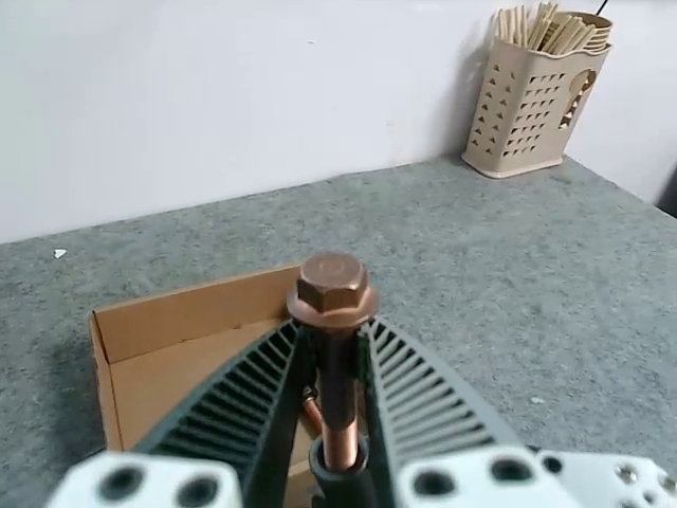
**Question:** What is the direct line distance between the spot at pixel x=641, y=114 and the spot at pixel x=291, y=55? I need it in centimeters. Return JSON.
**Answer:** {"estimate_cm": 67.0}

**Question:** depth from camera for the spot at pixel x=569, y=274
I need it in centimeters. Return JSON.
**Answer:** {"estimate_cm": 48.1}

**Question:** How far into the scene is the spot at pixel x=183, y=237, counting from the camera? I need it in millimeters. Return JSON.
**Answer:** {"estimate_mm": 455}

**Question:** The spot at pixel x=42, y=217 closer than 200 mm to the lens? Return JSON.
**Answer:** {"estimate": false}

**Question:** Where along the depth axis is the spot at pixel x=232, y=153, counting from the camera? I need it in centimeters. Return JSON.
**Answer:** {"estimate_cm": 48.7}

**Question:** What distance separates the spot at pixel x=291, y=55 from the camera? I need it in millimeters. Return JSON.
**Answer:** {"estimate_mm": 457}

